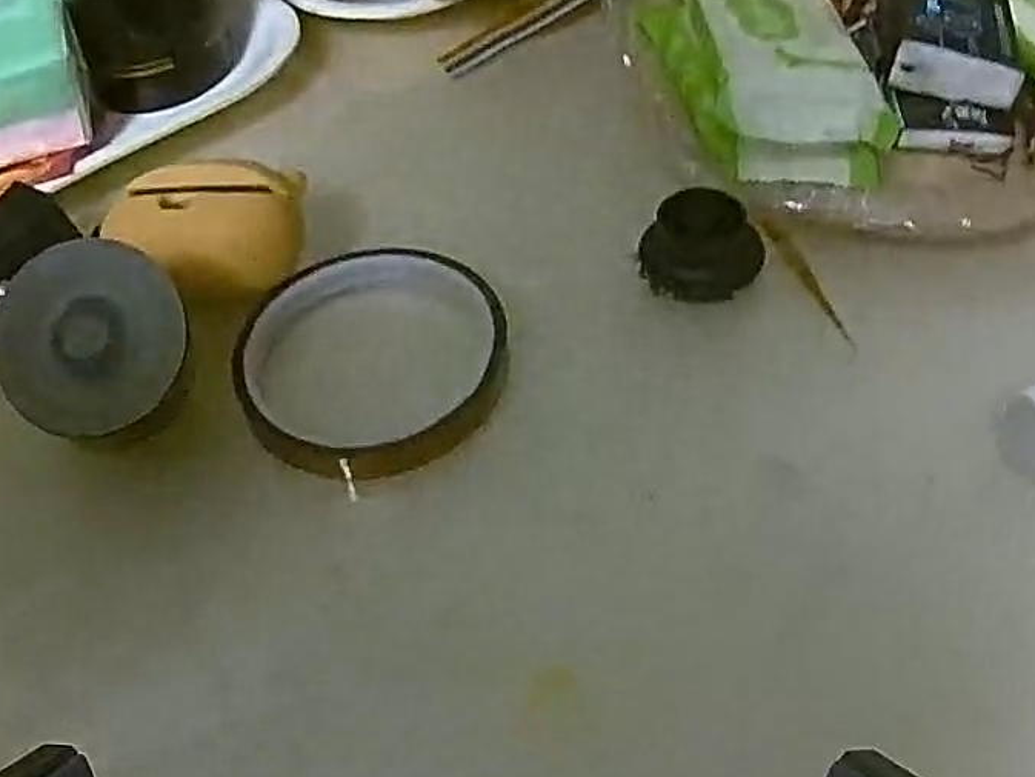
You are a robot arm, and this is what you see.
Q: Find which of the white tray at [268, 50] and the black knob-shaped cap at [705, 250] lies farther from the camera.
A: The white tray lies farther out.
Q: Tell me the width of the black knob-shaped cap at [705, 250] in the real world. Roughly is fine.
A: I'd estimate 40 mm.
